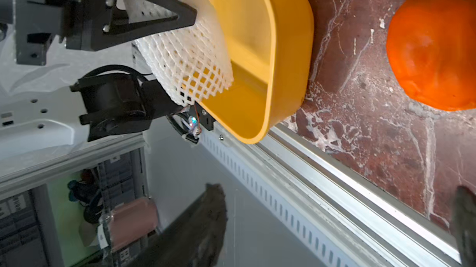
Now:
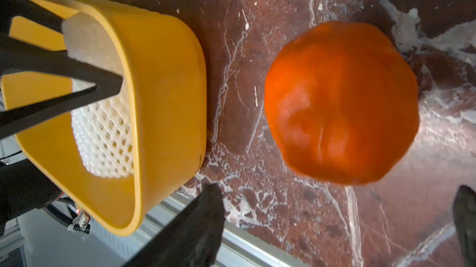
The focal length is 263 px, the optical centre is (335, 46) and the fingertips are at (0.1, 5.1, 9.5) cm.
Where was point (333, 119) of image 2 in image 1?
[450, 51]
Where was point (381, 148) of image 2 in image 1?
out of view
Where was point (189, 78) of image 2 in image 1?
[304, 27]
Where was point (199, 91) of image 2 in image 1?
[308, 38]
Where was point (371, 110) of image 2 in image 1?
out of view
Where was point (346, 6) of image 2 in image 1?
out of view
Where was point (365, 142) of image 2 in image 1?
[473, 72]
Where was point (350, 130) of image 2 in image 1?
[463, 61]
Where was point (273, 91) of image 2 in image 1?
[398, 29]
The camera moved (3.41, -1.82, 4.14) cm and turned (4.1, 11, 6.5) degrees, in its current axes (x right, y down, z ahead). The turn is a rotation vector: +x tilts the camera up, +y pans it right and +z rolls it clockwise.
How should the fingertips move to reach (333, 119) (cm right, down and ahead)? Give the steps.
Same point in image 1: (450, 51)
Lens distortion: small
With the camera's turn undone = (450, 51) rotated by (-4.1, -11, -6.5) degrees = (395, 59)
Disparity in x = 395 - 333 = 62 px
Pixels from centre = 395 - 335 = 60 px
Depth = (focal length * move right - pixels from centre * move ahead) / disparity = (263 * 3.41 - 60 * 4.14) / 62 = (896.83 - 248.4) / 62 = 648.43 / 62 = 10.5 cm
Right of the camera: about -0.1 cm
Down from the camera: about 2.7 cm
From the fingertips = (right, down, depth) - fingertips = (-0.1, 2.7, 10.5) - (0.1, 5.1, 9.5) = (-0.2, -2.4, 1.0) cm
If I closed now, would that point be between the fingertips? no
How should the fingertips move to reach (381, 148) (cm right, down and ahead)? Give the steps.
Same point in image 1: out of view, so can't triangulate
Estimated depth: about 10.3 cm
Right of the camera: about 1.8 cm
Down from the camera: about 3.7 cm
From the fingertips = (right, down, depth) - fingertips = (1.8, 3.7, 10.3) - (0.1, 5.1, 9.5) = (1.7, -1.4, 0.8) cm
If I closed now, would that point be between the fingertips? maybe
